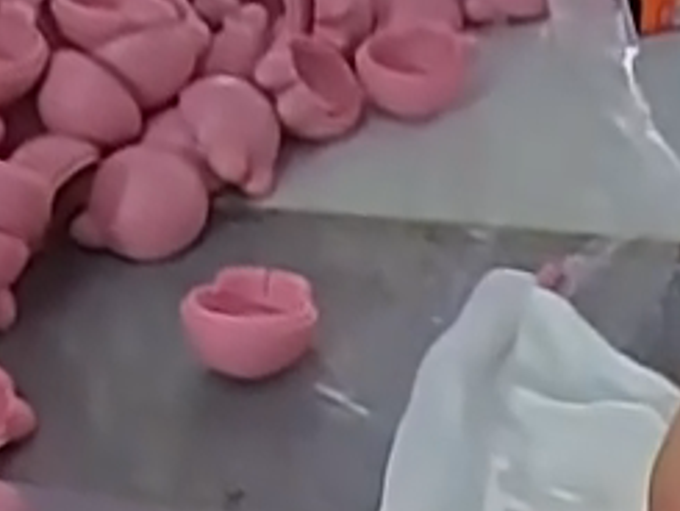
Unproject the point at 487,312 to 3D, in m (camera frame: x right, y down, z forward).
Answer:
(0.032, 0.012, 0.338)

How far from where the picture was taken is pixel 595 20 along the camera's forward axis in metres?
0.426

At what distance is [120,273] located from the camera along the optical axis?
1.231 feet

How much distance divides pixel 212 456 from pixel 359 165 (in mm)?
109

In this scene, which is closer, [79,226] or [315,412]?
[315,412]

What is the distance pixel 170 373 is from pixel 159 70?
0.286ft

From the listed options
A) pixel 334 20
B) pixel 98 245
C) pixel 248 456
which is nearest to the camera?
pixel 248 456

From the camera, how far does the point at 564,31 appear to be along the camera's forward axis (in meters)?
0.428

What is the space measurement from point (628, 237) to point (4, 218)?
14.9 centimetres

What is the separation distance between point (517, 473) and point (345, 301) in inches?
3.22

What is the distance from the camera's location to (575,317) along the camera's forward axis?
333mm

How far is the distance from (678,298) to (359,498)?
96mm

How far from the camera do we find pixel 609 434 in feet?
0.989

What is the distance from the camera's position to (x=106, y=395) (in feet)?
1.132

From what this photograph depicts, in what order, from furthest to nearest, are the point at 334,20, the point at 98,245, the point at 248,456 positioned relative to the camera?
the point at 334,20 > the point at 98,245 > the point at 248,456

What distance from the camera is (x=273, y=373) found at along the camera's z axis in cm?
33.5

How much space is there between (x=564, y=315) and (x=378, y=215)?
0.228ft

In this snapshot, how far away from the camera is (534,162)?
407mm

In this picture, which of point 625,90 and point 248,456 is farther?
point 625,90

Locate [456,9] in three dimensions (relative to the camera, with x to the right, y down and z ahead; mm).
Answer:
(34, -71, 454)

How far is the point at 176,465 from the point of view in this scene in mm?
321

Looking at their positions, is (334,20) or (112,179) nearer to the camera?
(112,179)

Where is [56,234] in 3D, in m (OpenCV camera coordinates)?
(-0.070, -0.005, 0.381)
